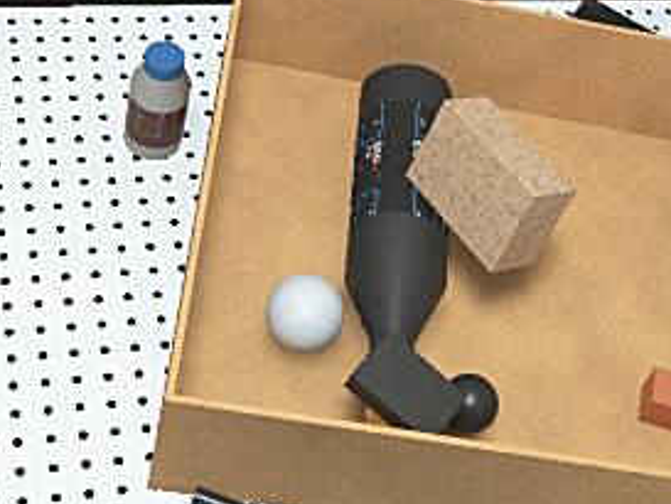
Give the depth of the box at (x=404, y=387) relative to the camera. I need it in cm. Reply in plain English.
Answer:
The estimated depth of the box at (x=404, y=387) from the camera is 94.2 centimetres.
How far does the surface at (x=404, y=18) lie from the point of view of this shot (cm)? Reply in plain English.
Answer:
From the lens, the surface at (x=404, y=18) is about 113.2 centimetres away.
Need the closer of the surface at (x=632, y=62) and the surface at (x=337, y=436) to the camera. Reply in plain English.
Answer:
From the camera's viewpoint, the closer of the surface at (x=632, y=62) and the surface at (x=337, y=436) is the surface at (x=337, y=436).
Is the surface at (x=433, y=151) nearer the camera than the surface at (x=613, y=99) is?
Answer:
yep
